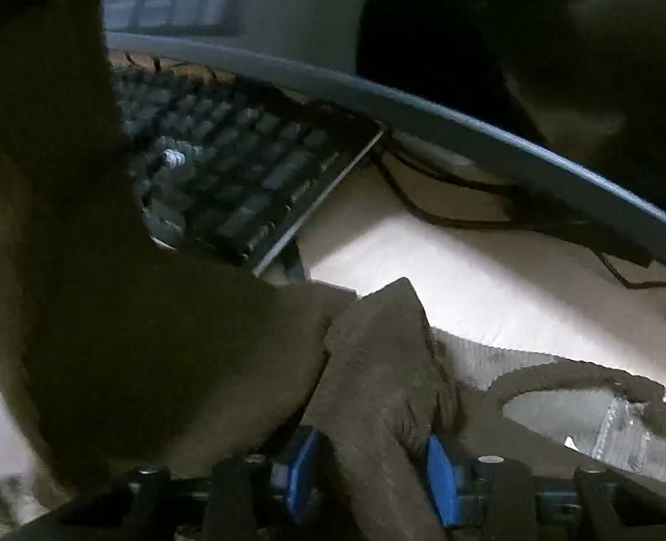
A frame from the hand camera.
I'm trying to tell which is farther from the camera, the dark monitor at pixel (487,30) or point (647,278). Comparing how far the dark monitor at pixel (487,30) and point (647,278) are from the camera, the farther is point (647,278).
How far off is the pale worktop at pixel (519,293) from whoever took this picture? The z-distance from the camera to the pale worktop at pixel (519,293) is 231 millimeters.
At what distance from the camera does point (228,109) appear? From the viewpoint of this photo, point (228,109) is 278 millimeters away.
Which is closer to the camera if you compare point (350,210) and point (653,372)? Of point (350,210) and point (653,372), the lower depth value goes to point (653,372).
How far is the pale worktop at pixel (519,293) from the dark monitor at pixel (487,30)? Measured in 3D, the distance from the pale worktop at pixel (519,293) to the dark monitor at pixel (487,30) is 140 millimeters.
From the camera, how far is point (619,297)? The scene depth at point (619,297) is 231 millimeters.
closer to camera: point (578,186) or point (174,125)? Comparing how far point (578,186) and point (174,125) are from the camera, the nearer is point (578,186).
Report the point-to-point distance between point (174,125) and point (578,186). The Euclidean distance from point (174,125) to point (578,186) measures 241 millimeters.
